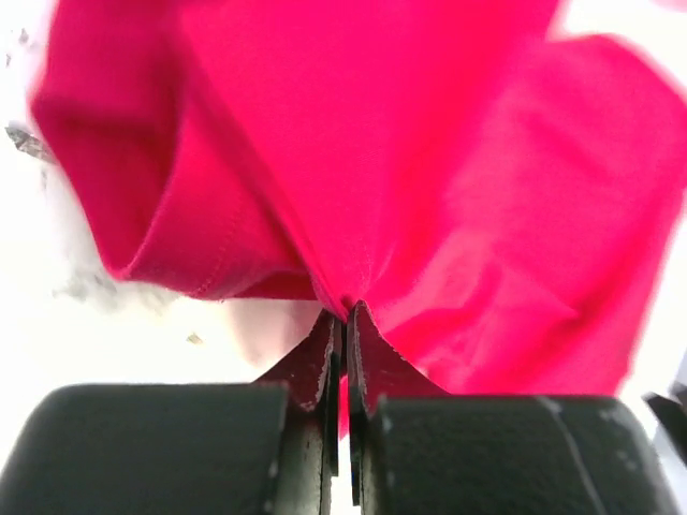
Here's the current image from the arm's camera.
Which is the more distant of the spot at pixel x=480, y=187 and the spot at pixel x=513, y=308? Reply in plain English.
Looking at the spot at pixel x=480, y=187 and the spot at pixel x=513, y=308, the one further back is the spot at pixel x=513, y=308.
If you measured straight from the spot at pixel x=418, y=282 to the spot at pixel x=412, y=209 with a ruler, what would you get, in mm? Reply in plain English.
The spot at pixel x=418, y=282 and the spot at pixel x=412, y=209 sit about 38 millimeters from each other.
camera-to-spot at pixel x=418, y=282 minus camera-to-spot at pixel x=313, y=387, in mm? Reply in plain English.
Compared with the spot at pixel x=313, y=387, the spot at pixel x=418, y=282 is farther from the lens by 145 millimeters.
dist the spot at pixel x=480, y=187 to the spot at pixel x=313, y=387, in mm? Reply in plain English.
The distance of the spot at pixel x=480, y=187 from the spot at pixel x=313, y=387 is about 194 millimeters.
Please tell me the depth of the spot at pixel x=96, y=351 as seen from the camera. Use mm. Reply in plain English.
Along the camera's viewing axis, the spot at pixel x=96, y=351 is 158 millimeters out.
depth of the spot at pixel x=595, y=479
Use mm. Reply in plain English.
The scene depth at the spot at pixel x=595, y=479 is 29 millimeters.
